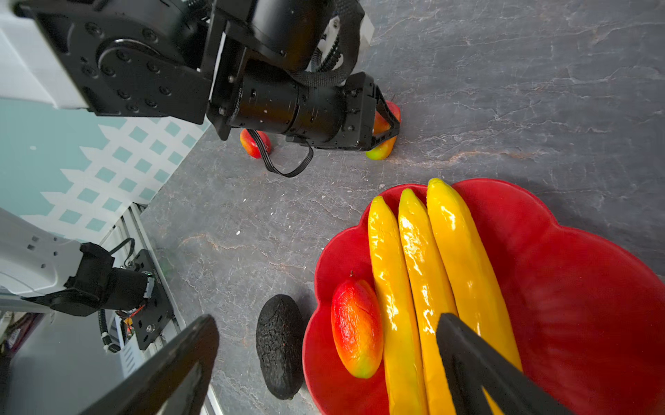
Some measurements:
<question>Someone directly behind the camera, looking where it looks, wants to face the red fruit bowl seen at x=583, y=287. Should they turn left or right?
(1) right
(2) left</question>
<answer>(1) right</answer>
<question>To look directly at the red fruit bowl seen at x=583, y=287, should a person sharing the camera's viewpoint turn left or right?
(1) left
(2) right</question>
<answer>(2) right</answer>
